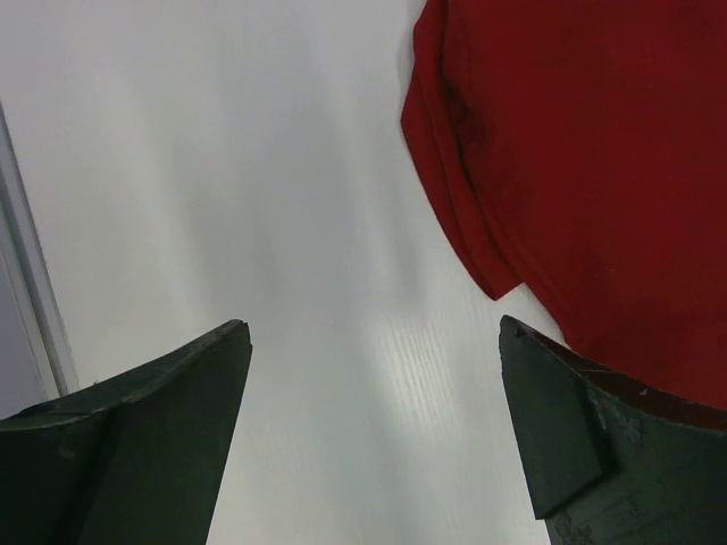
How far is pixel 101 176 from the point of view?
0.305 metres

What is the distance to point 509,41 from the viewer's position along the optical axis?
288 mm

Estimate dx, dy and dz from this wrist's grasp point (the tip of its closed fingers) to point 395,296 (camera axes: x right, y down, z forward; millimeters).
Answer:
(18, -2, 167)

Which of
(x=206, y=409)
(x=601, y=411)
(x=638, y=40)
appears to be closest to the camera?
(x=601, y=411)

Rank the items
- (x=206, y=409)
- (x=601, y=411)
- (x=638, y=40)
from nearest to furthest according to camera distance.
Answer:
(x=601, y=411)
(x=206, y=409)
(x=638, y=40)

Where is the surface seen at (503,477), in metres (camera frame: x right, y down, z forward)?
(0.100, 0.152, 0.327)

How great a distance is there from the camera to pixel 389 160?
309mm

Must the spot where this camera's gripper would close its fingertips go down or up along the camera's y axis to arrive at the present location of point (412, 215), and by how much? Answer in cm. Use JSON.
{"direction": "up", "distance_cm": 6.0}

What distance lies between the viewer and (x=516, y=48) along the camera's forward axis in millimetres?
289

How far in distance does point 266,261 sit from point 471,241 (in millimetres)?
144

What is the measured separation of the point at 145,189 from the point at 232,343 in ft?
0.739

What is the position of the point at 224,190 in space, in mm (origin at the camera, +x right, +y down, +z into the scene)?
(-101, -58, 308)

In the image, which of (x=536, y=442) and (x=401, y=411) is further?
(x=401, y=411)

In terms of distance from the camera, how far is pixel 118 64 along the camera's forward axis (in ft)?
0.984

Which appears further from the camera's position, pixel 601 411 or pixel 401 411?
pixel 401 411

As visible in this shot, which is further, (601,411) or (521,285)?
(521,285)

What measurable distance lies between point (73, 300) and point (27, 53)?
0.170 m

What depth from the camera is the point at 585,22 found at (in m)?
0.287

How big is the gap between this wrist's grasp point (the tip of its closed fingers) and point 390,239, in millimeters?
170

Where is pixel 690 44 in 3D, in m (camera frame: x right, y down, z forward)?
(0.210, -0.150, 0.287)

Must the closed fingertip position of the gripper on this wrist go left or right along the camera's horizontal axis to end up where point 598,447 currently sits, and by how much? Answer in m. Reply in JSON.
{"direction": "right", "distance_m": 0.041}

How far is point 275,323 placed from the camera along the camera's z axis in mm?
315

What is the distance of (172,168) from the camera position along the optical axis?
1.003 feet

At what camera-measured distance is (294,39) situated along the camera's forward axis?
302mm

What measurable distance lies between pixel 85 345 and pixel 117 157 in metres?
0.135

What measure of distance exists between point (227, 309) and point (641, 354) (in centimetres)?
28.9
